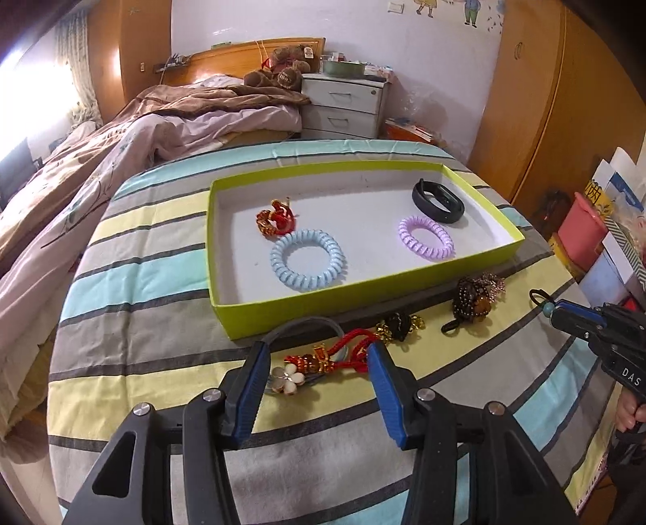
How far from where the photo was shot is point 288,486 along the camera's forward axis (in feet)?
0.302

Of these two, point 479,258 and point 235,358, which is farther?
point 479,258

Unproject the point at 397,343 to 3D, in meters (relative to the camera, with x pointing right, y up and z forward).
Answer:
(0.049, -0.039, 0.151)

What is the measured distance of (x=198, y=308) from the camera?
0.154 metres

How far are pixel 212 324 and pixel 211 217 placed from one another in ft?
0.274

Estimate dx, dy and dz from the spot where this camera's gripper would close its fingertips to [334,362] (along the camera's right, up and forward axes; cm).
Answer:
(0.8, -0.9, 0.0)

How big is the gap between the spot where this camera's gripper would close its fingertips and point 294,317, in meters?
0.023

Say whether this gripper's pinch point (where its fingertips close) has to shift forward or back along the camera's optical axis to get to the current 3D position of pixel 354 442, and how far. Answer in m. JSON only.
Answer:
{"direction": "back", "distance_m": 0.021}

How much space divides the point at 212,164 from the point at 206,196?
83 millimetres

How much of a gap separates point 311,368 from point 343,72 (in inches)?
49.50

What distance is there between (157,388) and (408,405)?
13.5 centimetres

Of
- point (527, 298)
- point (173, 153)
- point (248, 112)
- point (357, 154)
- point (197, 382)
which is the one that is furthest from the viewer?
point (248, 112)

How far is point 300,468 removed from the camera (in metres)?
0.099

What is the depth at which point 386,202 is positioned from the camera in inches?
9.70

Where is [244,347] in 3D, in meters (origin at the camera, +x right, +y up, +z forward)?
(-0.045, -0.039, 0.140)

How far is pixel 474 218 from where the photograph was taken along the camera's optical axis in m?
0.249

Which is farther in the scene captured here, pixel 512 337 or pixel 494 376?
pixel 512 337

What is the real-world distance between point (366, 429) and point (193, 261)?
0.566 feet

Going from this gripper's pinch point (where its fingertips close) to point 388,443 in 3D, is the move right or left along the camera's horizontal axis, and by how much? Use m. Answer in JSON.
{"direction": "right", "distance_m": 0.037}

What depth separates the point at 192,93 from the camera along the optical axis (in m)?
0.865

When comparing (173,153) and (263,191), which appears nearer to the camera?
(263,191)

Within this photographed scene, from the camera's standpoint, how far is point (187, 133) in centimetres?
60.4

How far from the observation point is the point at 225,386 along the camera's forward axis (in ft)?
0.286

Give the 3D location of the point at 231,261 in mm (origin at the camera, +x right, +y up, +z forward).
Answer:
(-68, 16, 181)

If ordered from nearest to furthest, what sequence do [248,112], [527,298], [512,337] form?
[512,337] < [527,298] < [248,112]

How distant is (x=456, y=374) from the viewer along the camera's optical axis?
137mm

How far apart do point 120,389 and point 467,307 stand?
0.779 feet
